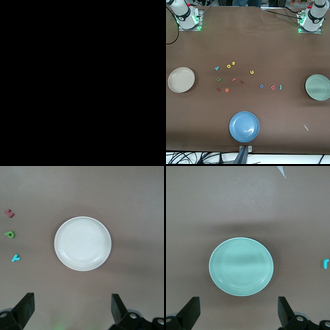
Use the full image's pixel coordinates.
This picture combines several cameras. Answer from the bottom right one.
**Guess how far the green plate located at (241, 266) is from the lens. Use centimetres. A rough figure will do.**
roughly 43 cm

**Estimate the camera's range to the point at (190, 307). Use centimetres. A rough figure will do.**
roughly 12 cm

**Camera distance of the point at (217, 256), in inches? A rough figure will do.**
roughly 16 in

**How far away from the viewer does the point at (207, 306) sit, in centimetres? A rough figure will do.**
roughly 48 cm

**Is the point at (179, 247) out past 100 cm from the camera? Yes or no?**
no

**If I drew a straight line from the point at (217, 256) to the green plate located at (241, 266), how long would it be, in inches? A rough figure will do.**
roughly 3 in

